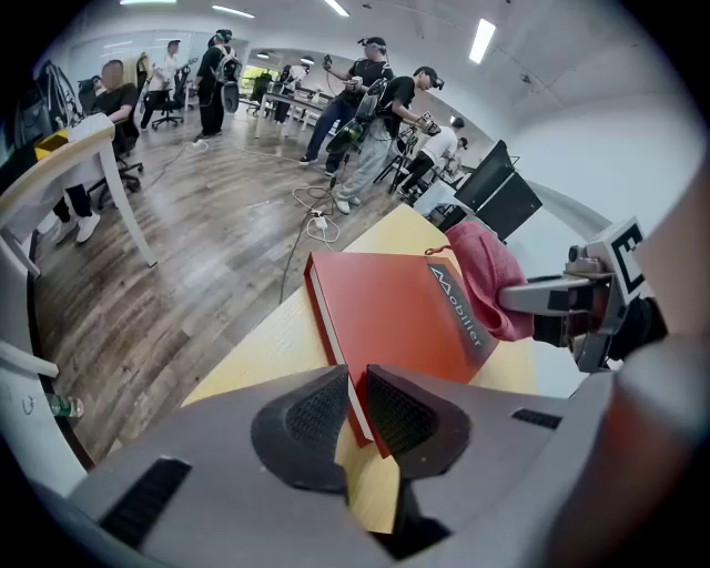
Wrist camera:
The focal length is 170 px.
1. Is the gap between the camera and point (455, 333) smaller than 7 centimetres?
no
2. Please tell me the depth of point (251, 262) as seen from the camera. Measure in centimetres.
92.4 centimetres
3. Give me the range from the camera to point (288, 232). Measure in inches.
46.6 inches
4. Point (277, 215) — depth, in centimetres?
122.7 centimetres
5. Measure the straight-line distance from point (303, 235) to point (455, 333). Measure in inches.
49.2 inches
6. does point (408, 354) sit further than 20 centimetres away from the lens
no
